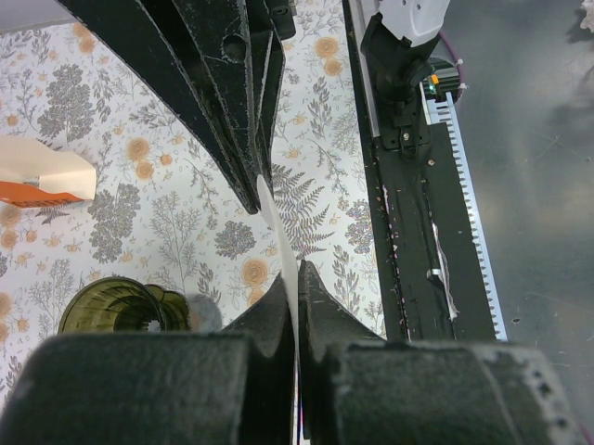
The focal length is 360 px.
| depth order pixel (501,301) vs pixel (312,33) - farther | pixel (312,33) |
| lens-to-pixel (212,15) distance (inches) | 4.2 |
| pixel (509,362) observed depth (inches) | 1.3 |
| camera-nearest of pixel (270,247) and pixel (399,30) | pixel (399,30) |
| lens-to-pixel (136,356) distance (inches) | 1.3 |
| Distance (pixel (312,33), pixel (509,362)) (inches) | 26.3 |
